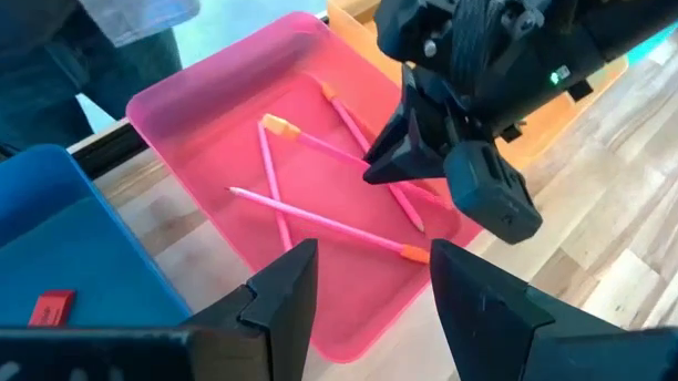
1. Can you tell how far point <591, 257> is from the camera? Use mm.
314
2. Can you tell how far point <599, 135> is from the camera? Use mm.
376
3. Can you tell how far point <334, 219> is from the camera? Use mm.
315
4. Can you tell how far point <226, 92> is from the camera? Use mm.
359
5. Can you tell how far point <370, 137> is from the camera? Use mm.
353
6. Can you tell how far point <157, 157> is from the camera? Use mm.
330
